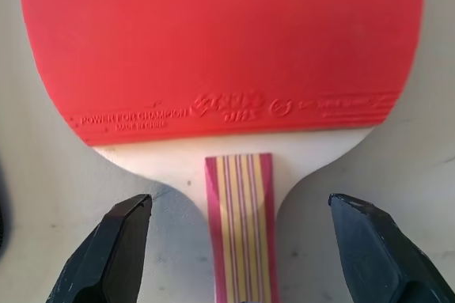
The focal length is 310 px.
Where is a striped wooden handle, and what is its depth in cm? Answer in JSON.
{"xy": [240, 179], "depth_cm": 10.5}
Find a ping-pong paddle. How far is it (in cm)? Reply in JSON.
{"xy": [145, 76], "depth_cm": 10.3}
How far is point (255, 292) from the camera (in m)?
0.107
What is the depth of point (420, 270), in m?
0.077
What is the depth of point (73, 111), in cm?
10.5
